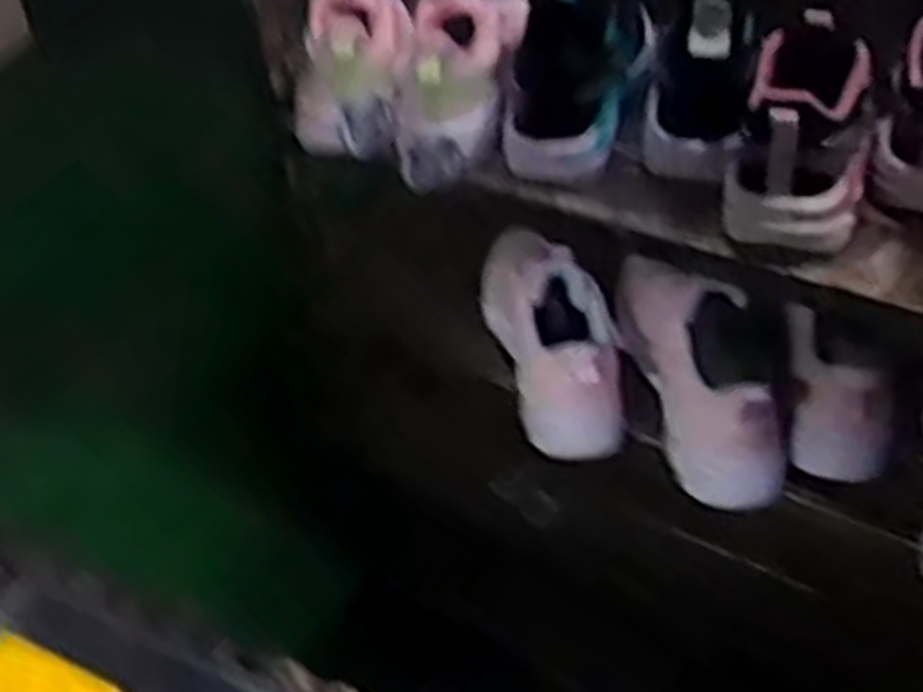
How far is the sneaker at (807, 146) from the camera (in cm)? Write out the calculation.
Edges: (827, 10), (780, 247)
Real size across the line of sight ≈ 17.5 cm
Size in the image = √((827 − 780)² + (247 − 10)²) = 242 px
Focal length ≈ 1090 px
Distance from the camera = focal length × real size ÷ size in the image = 1090 × 17.5 ÷ 242 = 78.8 cm
